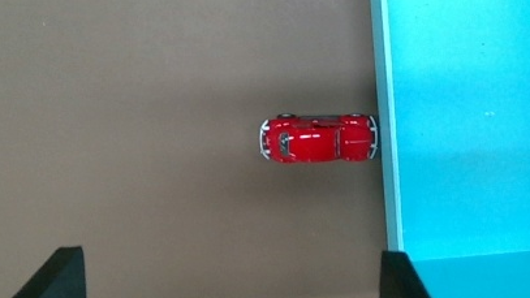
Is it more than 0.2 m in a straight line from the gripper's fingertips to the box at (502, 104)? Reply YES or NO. YES
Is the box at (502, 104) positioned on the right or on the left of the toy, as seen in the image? Right
